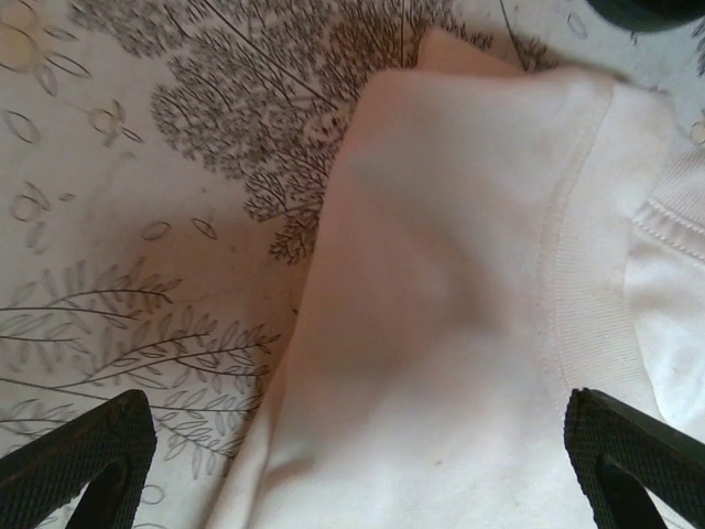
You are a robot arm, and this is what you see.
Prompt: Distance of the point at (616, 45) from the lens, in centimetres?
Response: 13.4 centimetres or so.

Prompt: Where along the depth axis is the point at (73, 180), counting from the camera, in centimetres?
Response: 10.5 centimetres.

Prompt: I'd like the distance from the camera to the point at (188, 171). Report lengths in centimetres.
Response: It's roughly 11.1 centimetres from the lens.

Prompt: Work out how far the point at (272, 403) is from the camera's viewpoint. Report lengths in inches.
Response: Approximately 4.7 inches.

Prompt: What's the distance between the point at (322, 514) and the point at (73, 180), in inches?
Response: I get 4.4 inches.

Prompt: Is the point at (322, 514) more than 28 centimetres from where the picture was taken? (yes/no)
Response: No

